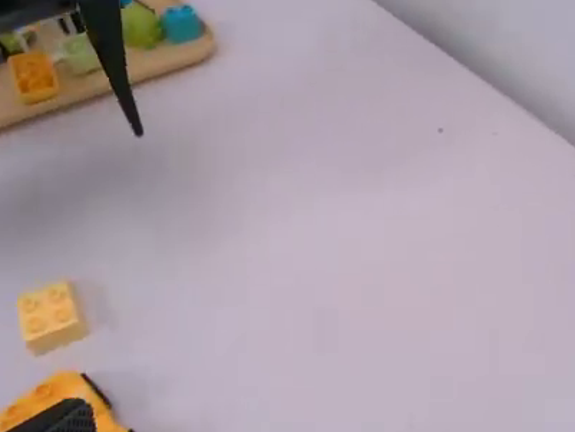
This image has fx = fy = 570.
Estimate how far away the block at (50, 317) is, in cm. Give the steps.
Actual size ≈ 4.0 cm
Endpoints: (40, 287), (60, 345)
Apparent size = √((60 − 40)² + (345 − 287)²) = 61 px
Depth = focal length × actual size / apparent size = 570 × 4.0 / 61 = 37.4 cm
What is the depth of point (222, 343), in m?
0.362
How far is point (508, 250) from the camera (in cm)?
42.6
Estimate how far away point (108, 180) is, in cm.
44.8
